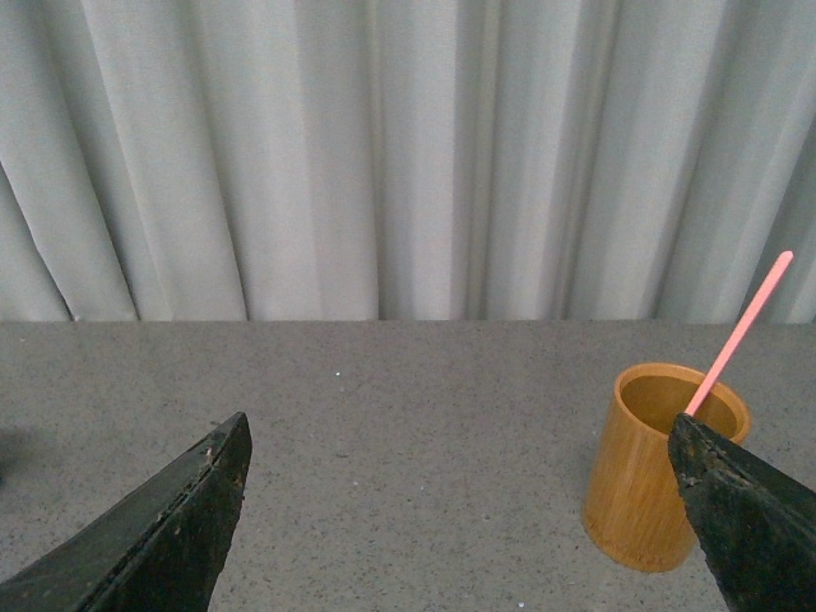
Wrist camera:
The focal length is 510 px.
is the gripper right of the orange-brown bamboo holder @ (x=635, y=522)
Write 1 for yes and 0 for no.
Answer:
0
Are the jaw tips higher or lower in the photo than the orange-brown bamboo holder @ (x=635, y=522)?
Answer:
The jaw tips are higher in the photo.
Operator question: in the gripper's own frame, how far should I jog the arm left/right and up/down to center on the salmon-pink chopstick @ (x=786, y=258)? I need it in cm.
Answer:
The gripper should go 23.4 centimeters right and 6.2 centimeters down.
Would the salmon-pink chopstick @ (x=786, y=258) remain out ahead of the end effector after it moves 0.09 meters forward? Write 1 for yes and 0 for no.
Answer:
1
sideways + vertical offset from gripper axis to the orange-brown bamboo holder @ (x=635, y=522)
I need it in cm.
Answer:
You'd move 14.7 centimeters right and 22.7 centimeters down.
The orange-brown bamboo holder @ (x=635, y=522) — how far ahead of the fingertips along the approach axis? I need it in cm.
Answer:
Around 15.1 centimeters forward.
